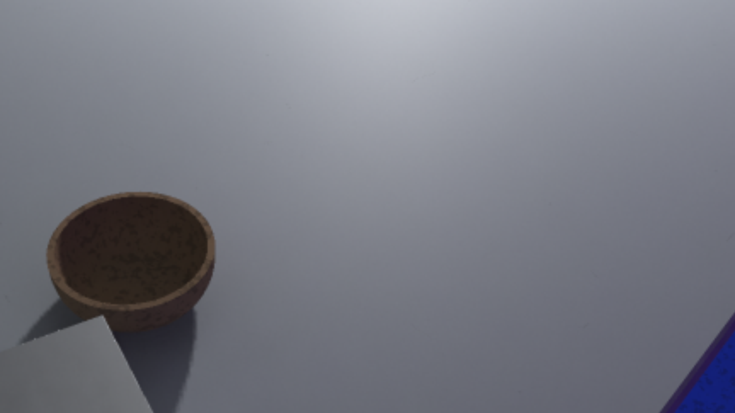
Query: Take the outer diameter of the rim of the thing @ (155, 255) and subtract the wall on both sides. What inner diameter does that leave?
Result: ~6.9 centimeters
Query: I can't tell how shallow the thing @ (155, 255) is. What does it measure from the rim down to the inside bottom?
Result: ~2.7 centimeters
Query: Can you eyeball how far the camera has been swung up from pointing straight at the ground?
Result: ~47°
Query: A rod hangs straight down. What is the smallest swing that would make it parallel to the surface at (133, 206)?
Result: ~5°
